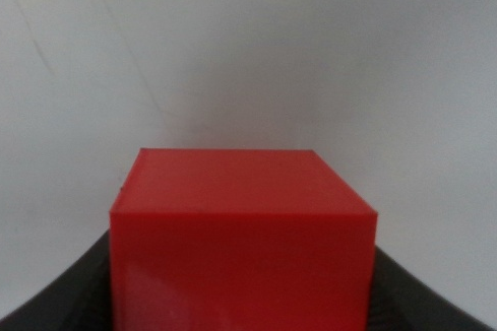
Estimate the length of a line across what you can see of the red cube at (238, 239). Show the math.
Actual span ≈ 4.9 cm
Edges: (110, 239), (374, 239)
Span in the image = 374 - 110 = 264 px
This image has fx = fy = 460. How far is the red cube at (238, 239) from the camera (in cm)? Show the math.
Distance = focal length × actual span / span in the image = 460 × 4.9 / 264 = 8.5 cm
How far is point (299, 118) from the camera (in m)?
0.144
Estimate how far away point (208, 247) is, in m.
0.082
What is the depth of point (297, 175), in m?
0.106
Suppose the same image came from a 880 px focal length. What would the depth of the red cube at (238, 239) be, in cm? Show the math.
Distance = focal length × actual span / span in the image = 880 × 4.9 / 264 = 16.3 cm
